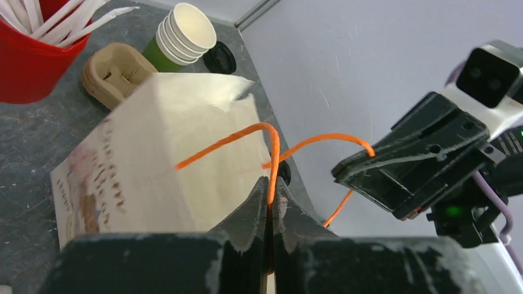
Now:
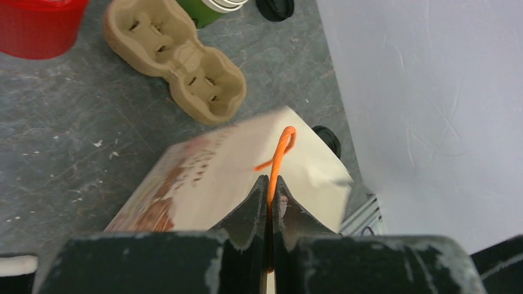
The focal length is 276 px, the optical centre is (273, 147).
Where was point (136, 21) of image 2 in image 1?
[109, 73]
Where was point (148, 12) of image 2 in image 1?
[119, 66]
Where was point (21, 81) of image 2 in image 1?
[2, 122]
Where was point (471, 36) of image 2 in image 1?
[370, 78]
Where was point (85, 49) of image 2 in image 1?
[62, 96]
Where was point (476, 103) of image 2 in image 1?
[386, 126]
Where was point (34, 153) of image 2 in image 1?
[12, 186]
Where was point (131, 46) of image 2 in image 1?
[109, 88]
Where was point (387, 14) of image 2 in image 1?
[309, 68]
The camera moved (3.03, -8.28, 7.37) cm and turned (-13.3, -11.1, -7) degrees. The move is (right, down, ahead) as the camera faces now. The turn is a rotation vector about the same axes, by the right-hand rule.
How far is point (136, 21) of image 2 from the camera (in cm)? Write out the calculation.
Same point in image 1: (109, 73)
Lens distortion: small
With the camera's turn undone = (109, 73) rotated by (13.3, 11.1, 7) degrees = (176, -8)
Disparity in x = 176 - 136 = 40 px
Pixels from centre = 176 - 273 = -97 px
Depth = (focal length * move right - pixels from centre * move ahead) / disparity = (276 * 3.03 - (-97) * 7.37) / 40 = (836.28 - (-714.89)) / 40 = 1551.17 / 40 = 38.8 cm
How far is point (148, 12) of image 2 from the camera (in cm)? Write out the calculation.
Same point in image 1: (119, 66)
Lens distortion: small
With the camera's turn undone = (119, 66) rotated by (13.3, 11.1, 7) degrees = (186, -16)
Disparity in x = 186 - 148 = 38 px
Pixels from centre = 186 - 273 = -87 px
Depth = (focal length * move right - pixels from centre * move ahead) / disparity = (276 * 3.03 - (-87) * 7.37) / 38 = (836.28 - (-641.19)) / 38 = 1477.47 / 38 = 38.9 cm
